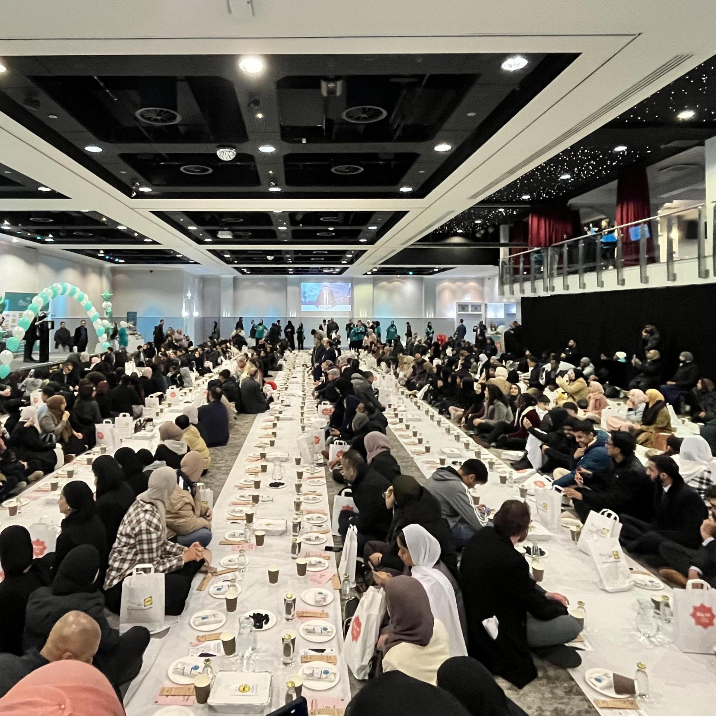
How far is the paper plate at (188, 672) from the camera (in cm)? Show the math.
Opposite edges: (167, 674), (210, 661)
Physical span ≈ 22.5 cm
Apparent span = √((210 − 167)² + (674 − 661)²) = 45 px
Focal length ≈ 570 px
Distance from the camera = focal length × physical span ÷ apparent span = 570 × 22.5 ÷ 45 = 285.0 cm
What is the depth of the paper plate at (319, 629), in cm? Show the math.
Opposite edges: (299, 631), (336, 631)
Physical span ≈ 20.7 cm
Apparent span = 336 − 299 = 37 px
Distance from the camera = focal length × physical span ÷ apparent span = 570 × 20.7 ÷ 37 = 318.9 cm
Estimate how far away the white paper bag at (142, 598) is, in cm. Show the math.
Opposite edges: (151, 564), (149, 631)
Physical span ≈ 38.3 cm
Apparent span = √((151 − 149)² + (631 − 564)²) = 67 px
Distance from the camera = focal length × physical span ÷ apparent span = 570 × 38.3 ÷ 67 = 325.8 cm
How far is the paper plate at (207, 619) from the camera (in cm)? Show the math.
Opposite edges: (189, 619), (226, 619)
Physical span ≈ 21.4 cm
Apparent span = 226 − 189 = 37 px
Distance from the camera = focal length × physical span ÷ apparent span = 570 × 21.4 ÷ 37 = 329.7 cm
